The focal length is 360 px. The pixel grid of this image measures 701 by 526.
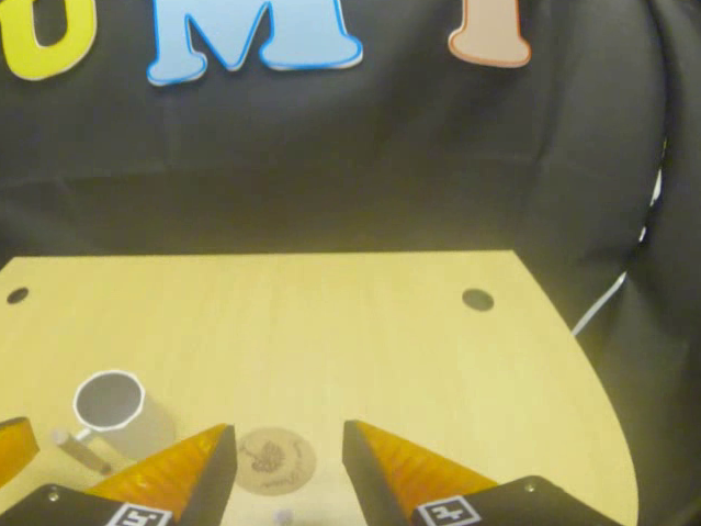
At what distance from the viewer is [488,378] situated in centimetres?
38.3

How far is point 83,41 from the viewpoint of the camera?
35.6 centimetres

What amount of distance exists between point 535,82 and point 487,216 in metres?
0.290

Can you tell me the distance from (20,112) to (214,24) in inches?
18.34

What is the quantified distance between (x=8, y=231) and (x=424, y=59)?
1.024 metres

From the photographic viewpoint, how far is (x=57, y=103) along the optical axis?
0.434m

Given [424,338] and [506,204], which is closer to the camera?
[424,338]

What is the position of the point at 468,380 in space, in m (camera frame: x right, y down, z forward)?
(0.142, 0.146, 0.380)

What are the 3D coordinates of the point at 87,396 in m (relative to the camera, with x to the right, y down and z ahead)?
(-0.217, 0.127, 0.224)

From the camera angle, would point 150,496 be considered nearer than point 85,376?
Yes

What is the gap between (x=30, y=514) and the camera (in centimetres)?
3.7

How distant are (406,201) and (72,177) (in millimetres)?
637

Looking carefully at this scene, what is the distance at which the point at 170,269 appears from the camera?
532 millimetres

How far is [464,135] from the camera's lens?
522 mm

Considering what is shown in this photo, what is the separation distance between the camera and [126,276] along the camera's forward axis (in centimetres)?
50.9

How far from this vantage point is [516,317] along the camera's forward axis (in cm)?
48.6

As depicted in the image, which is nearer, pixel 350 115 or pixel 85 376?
pixel 85 376

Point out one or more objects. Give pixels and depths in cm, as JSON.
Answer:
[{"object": "coaster", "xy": [273, 460], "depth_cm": 27.5}, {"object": "cup", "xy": [110, 403], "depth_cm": 25.2}]
